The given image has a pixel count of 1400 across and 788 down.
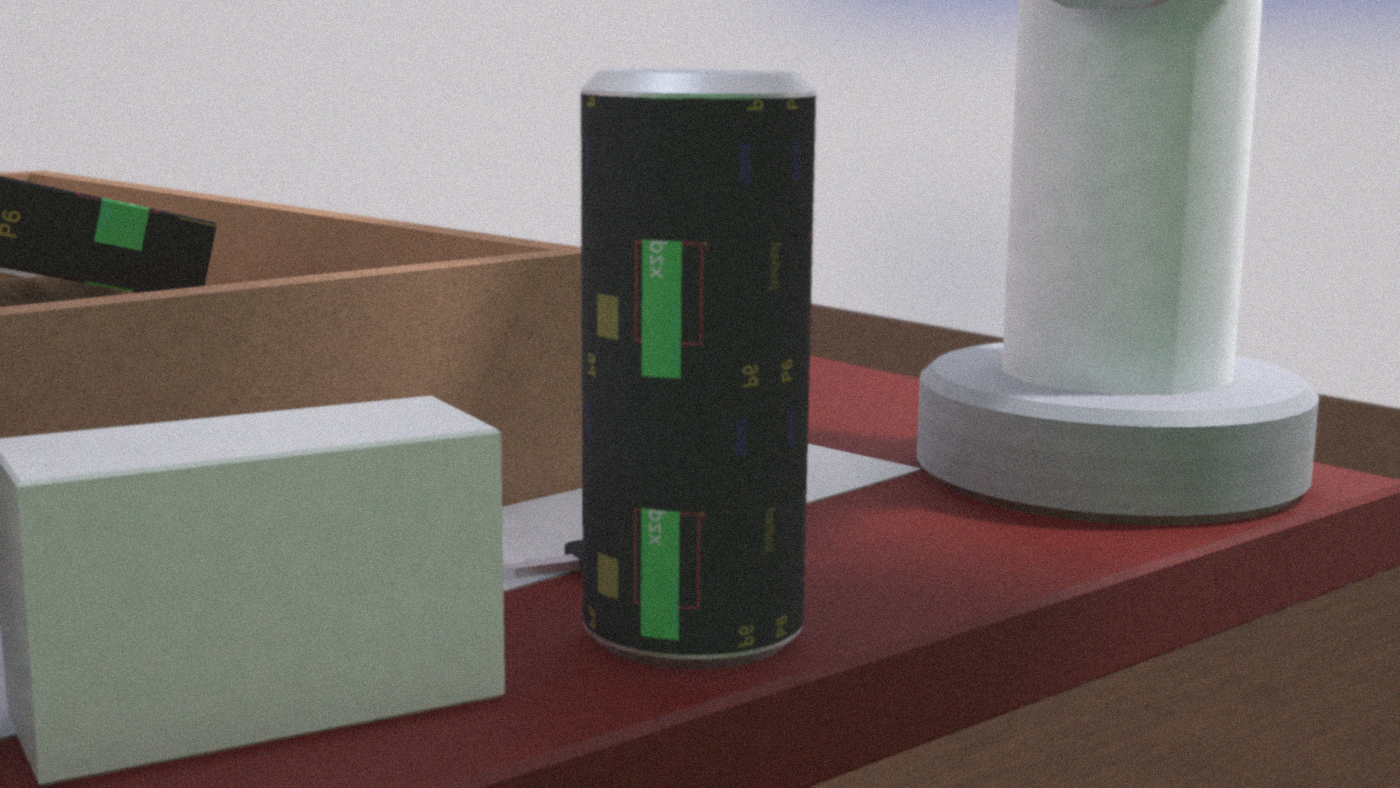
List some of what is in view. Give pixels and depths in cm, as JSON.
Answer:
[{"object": "block", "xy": [246, 579], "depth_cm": 33.8}]

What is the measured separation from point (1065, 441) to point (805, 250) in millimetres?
159

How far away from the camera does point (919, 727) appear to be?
16.50 inches

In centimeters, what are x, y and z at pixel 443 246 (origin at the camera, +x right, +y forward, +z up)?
(-8.6, 57.7, 5.0)

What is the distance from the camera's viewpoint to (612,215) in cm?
37.4

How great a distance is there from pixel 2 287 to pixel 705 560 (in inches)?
12.95

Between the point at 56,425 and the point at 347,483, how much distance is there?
11.3 centimetres

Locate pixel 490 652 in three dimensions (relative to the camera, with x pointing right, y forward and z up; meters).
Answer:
(-0.045, 0.369, -0.056)

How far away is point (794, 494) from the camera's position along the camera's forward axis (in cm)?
39.3

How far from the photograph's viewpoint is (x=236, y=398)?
0.452 m

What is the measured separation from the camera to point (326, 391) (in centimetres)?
47.1

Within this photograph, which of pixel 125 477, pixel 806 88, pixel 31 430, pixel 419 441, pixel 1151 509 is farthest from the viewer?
pixel 1151 509

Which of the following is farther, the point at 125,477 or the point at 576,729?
the point at 576,729

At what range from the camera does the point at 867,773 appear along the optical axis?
7.881 ft

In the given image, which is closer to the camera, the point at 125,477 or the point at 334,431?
the point at 125,477

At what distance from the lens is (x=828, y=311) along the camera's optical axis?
21.070ft

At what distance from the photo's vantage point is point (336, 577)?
348mm

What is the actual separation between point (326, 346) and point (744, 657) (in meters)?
0.155
